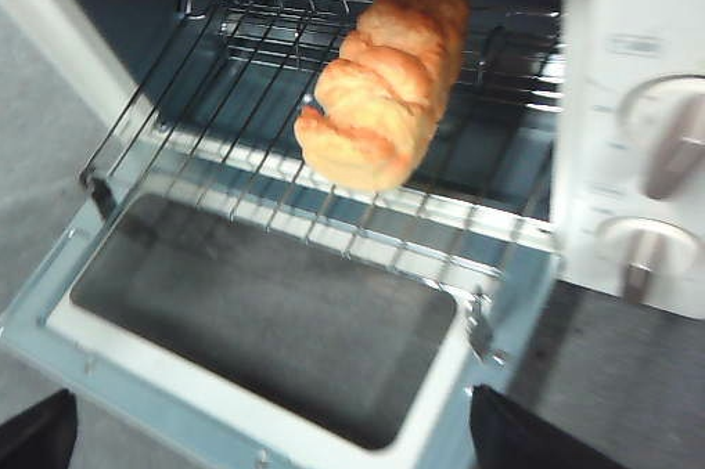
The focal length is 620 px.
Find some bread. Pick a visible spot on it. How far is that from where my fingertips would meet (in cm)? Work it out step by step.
Where the fingertips would meet: pixel (277, 408), depth ≈ 12.3 cm
Bread: pixel (382, 94), depth ≈ 27.4 cm
Forward = object depth - fingertip depth = 27.4 - 12.3 = 15.1 cm
Right of the fingertips ≈ 4.7 cm
Down from the fingertips ≈ -10.1 cm
Straight-line distance = √(forward² + right² + down²) = √(15.1² + 4.7² + (-10.1)²) = 18.8 cm
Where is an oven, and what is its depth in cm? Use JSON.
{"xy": [297, 328], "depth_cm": 36.7}
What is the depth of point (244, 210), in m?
0.39
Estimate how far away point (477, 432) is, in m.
0.12
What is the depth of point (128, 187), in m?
0.42
